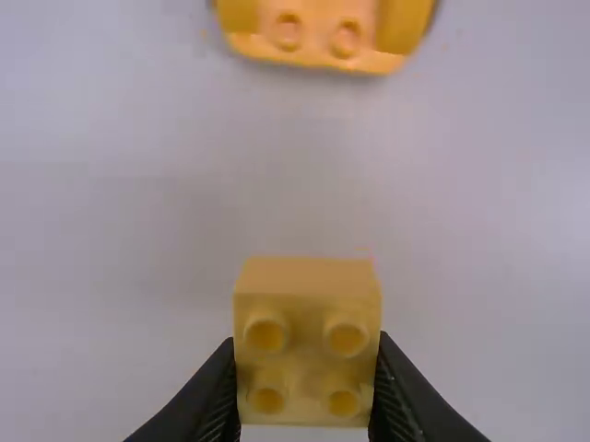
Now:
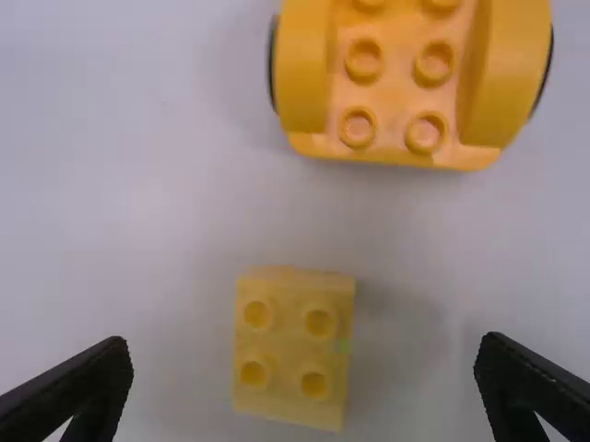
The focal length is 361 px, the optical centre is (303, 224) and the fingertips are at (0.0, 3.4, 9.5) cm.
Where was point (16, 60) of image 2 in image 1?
out of view
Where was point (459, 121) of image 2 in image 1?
[376, 27]
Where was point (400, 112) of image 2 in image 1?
[325, 17]
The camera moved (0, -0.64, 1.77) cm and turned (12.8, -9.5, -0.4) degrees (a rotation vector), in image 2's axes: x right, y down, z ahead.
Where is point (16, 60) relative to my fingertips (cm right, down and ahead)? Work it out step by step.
Match in image 1: out of view, so can't triangulate
Depth ≈ 12.6 cm
Right of the camera = (x - centre x) * depth / focal length = (16 - 303) * 12.6 / 361 = -10.0 cm
Down from the camera = (y - centre y) * depth / focal length = (60 - 224) * 12.6 / 361 = -5.7 cm
From the fingertips = (right, down, depth) - fingertips = (-10.0, -5.7, 12.6) - (0.0, 3.4, 9.5) = (-10.0, -9.1, 3.1) cm
Would closing now pinch that exact spot? no
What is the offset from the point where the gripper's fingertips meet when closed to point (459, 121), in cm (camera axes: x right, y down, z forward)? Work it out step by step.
Match in image 1: (376, 27)
Lens distortion: small
Corrected for the turn = (376, 27) rotated by (-12.8, 9.5, 0.4) degrees = (433, 116)
Shift in x = 433 - 459 = -26 px
Pixels from centre = 433 - 303 = 130 px
Depth = (focal length * move right - pixels from centre * move ahead) / shift = (361 * 0 - 130 * 1.77) / (-26) = (0 - 230.1) / (-26) = -230.1 / (-26) = 8.8 cm
Right of the camera = (x - centre x) * depth / focal length = (459 - 303) * 8.8 / 361 = 3.8 cm
Down from the camera = (y - centre y) * depth / focal length = (121 - 224) * 8.8 / 361 = -2.5 cm
From the fingertips = (right, down, depth) - fingertips = (3.8, -2.5, 8.8) - (0.0, 3.4, 9.5) = (3.8, -5.9, -0.7) cm
Would closing now pinch that exact spot? no
